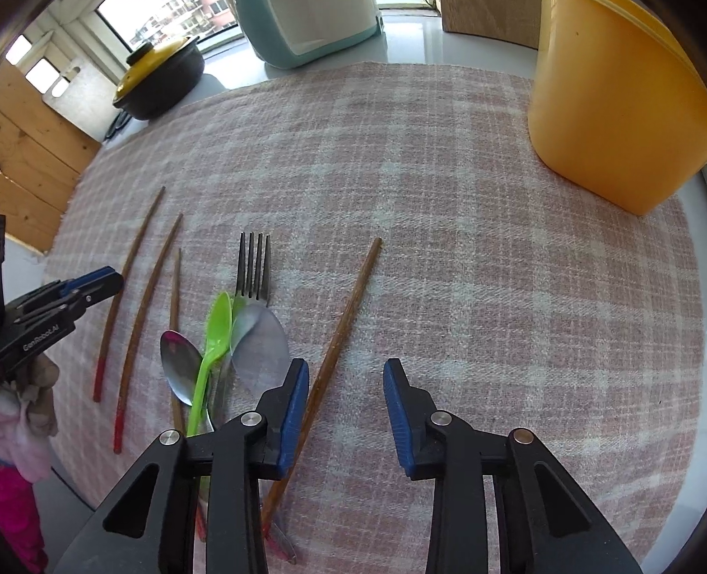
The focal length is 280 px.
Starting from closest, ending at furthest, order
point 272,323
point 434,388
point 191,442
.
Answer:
point 191,442 < point 434,388 < point 272,323

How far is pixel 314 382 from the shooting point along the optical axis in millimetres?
135

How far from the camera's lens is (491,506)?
9.7 cm

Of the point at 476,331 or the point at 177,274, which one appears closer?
the point at 476,331

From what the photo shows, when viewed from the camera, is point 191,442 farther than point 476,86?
No

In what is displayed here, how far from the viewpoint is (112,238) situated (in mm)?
220

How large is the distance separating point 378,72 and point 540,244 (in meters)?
0.21

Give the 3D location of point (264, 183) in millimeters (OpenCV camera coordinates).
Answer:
(-64, -75, 184)

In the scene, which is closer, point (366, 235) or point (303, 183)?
point (366, 235)

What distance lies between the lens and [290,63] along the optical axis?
212 millimetres

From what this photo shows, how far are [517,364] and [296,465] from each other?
0.13 meters

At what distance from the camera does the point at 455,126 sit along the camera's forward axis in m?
0.17

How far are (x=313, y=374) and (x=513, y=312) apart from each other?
11.0 centimetres

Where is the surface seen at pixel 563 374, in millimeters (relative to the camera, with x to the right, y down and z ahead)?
(112, 45, 111)

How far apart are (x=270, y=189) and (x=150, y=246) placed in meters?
0.13

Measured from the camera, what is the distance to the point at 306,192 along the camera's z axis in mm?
173

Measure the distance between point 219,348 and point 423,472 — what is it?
129 mm

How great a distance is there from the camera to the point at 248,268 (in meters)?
0.16

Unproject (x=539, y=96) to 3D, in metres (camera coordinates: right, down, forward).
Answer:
(0.121, -0.125, 0.118)

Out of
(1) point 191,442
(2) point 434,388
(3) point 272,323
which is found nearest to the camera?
(1) point 191,442

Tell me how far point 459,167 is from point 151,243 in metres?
0.25

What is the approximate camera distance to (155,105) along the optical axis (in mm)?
270

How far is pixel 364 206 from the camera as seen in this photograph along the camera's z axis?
161mm
